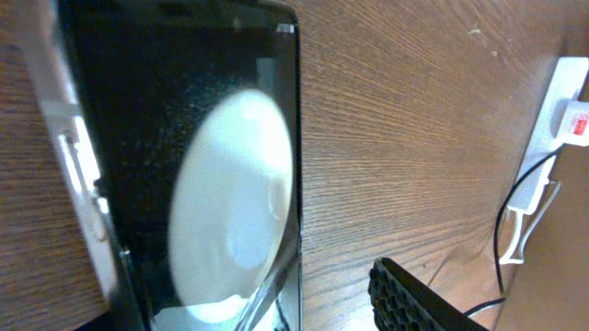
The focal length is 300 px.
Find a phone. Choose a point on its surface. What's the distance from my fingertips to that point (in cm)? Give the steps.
Where the fingertips would meet: at (292, 271), depth ≈ 9.5 cm
Phone: at (164, 74), depth ≈ 7.1 cm
Ahead = object depth − fingertip depth = 7.1 − 9.5 = -2.4 cm
Right of the fingertips ≈ -3.0 cm
Down from the fingertips ≈ -5.5 cm
Distance = √(ahead² + right² + down²) = √((-2.4)² + (-3.0)² + (-5.5)²) = 6.7 cm
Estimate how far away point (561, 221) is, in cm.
66.3
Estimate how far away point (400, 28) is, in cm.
13.9
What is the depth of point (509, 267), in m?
0.578
